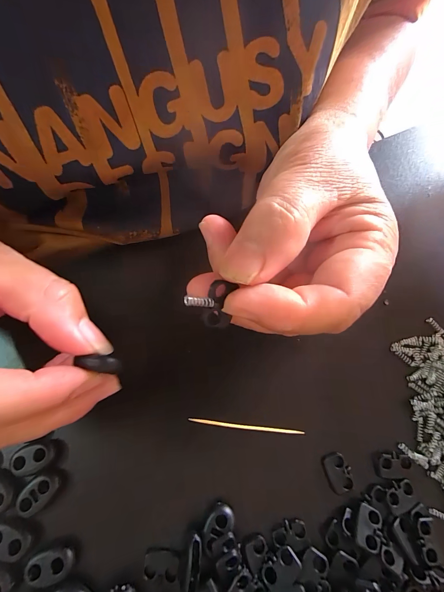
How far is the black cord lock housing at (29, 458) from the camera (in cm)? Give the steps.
Edge pixels: (9, 466), (55, 452)
True span ≈ 2.5 cm
Apparent span = √((55 − 9)² + (466 − 452)²) = 48 px
Focal length ≈ 280 px
Depth = focal length × true span / apparent span = 280 × 2.5 / 48 = 14.6 cm
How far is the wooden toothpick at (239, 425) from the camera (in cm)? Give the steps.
Edge pixels: (188, 420), (304, 434)
True span ≈ 6.6 cm
Apparent span = √((304 − 188)² + (434 − 420)²) = 117 px
Depth = focal length × true span / apparent span = 280 × 6.6 / 117 = 15.8 cm
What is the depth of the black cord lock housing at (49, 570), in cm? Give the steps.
Edge pixels: (23, 576), (75, 559)
True span ≈ 2.5 cm
Apparent span = √((75 − 23)² + (576 − 559)²) = 55 px
Depth = focal length × true span / apparent span = 280 × 2.5 / 55 = 12.7 cm
